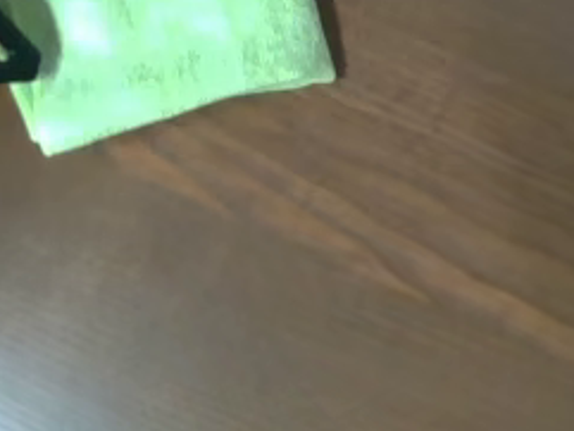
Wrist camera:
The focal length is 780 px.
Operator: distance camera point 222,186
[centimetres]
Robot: approx. 39.0cm
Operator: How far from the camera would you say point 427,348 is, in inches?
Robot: approx. 15.0in
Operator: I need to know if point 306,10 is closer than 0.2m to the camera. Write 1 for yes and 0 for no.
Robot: 0
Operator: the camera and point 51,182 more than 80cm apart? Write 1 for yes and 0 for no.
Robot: 0
